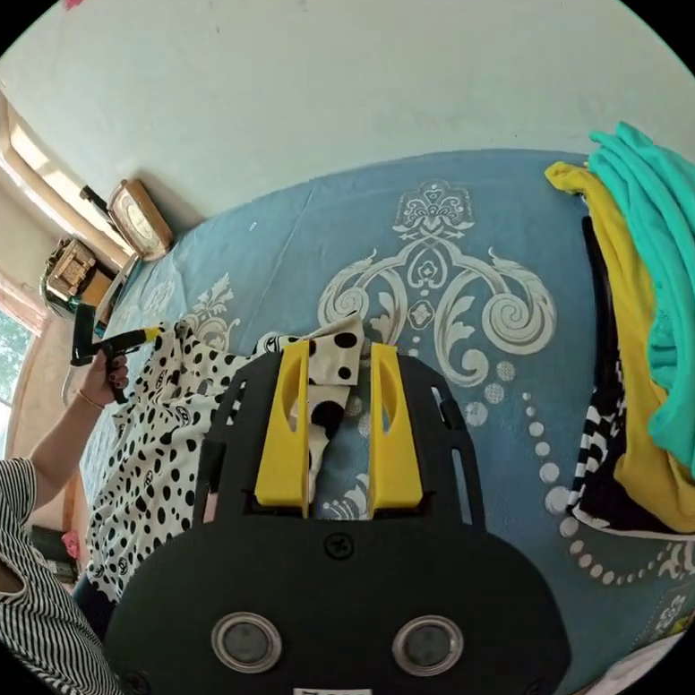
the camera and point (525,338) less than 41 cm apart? Yep.
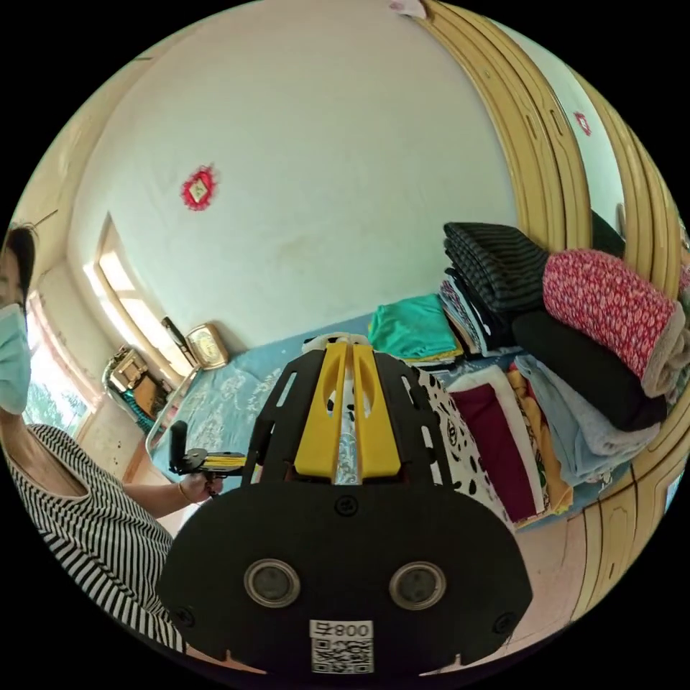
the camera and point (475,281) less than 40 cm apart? Nope.
